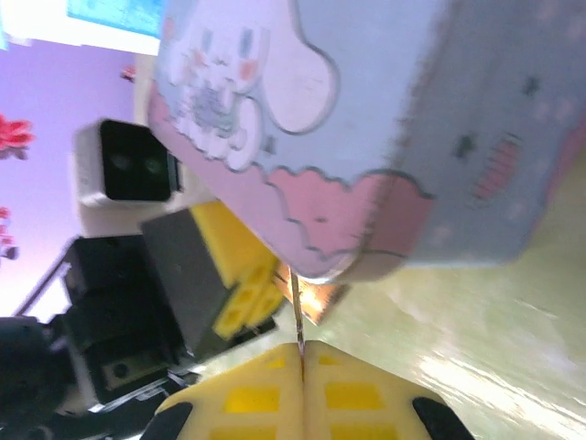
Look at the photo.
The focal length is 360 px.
[request] What's the camera's distance to pixel (54, 51)?
(A) 35 centimeters
(B) 67 centimeters
[reply] B
[request] How far is pixel (287, 416) located from pixel (54, 51)?
(A) 84 centimeters
(B) 54 centimeters
[reply] A
[request] Tell me the distance from the camera to pixel (87, 384).
(A) 20 centimeters
(B) 14 centimeters
(C) 9 centimeters
(D) 6 centimeters
[reply] B
[request] What's the depth of pixel (135, 292) in this frame?
(A) 8 centimeters
(B) 16 centimeters
[reply] B
[request] Which one is more distant from the lens: pixel (169, 227) or pixel (287, 416)?
(A) pixel (169, 227)
(B) pixel (287, 416)
[reply] A
[request] does the camera sit more than 20 centimeters from pixel (124, 282)
(A) No
(B) Yes
[reply] A
